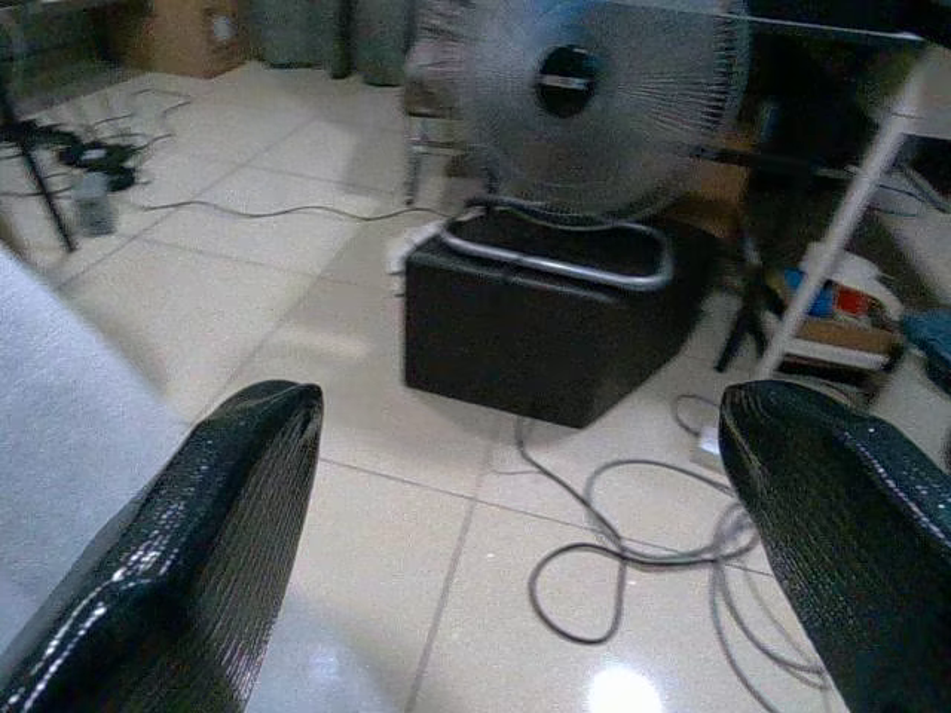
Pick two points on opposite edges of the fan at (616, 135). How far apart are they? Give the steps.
True size ≈ 37.3 cm
Edges: (463, 117), (708, 147)
Size in pixels = √((708 − 463)² + (147 − 117)²) = 247 px
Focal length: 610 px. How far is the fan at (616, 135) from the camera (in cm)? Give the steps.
Distance = focal length × true size / size in pixels = 610 × 37.3 / 247 = 92.1 cm
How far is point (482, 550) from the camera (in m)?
0.94
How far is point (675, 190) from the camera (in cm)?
90.3
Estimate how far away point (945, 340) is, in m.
0.94
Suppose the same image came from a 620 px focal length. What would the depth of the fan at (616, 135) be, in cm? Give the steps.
Distance = focal length × true size / size in pixels = 620 × 37.3 / 247 = 93.6 cm
